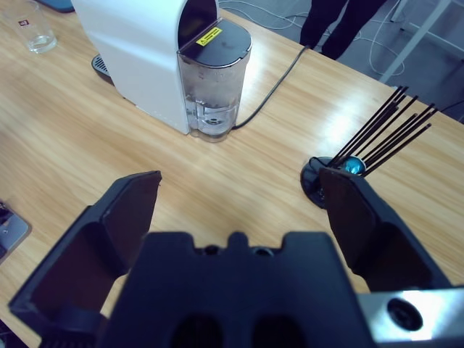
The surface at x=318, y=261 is 299mm above the table.
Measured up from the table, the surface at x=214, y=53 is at 167mm.
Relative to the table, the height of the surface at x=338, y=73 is 0mm.
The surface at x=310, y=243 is 296mm above the table.
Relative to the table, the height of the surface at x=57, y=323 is 281mm.
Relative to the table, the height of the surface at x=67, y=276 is 277mm.
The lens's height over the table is 348mm.
